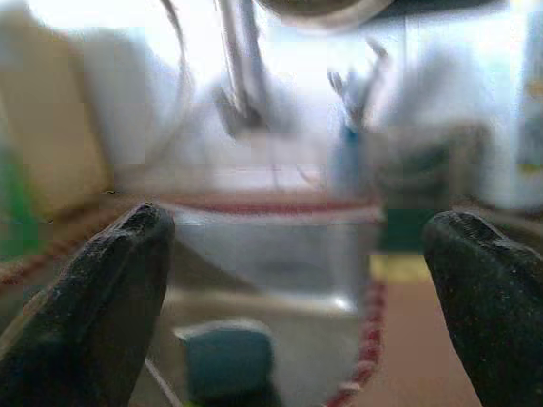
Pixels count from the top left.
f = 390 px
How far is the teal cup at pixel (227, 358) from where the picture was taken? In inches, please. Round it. 15 inches
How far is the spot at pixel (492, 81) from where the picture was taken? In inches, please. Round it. 15 inches
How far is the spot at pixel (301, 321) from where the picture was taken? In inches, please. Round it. 20 inches
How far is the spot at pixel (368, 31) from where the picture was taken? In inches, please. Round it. 18 inches
